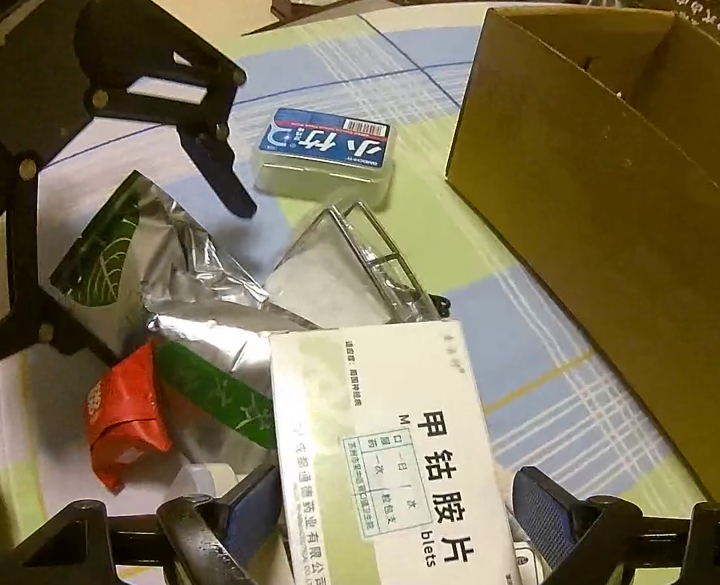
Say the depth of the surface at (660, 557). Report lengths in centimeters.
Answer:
Its depth is about 6.8 cm.
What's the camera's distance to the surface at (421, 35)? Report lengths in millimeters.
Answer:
456 mm from the camera.
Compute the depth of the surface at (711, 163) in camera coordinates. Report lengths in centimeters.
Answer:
Its depth is about 32.8 cm.
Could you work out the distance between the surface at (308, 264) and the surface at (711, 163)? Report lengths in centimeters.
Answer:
Roughly 33.8 cm.
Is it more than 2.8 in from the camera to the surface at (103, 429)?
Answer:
Yes
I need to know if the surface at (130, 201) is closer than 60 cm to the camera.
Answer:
Yes
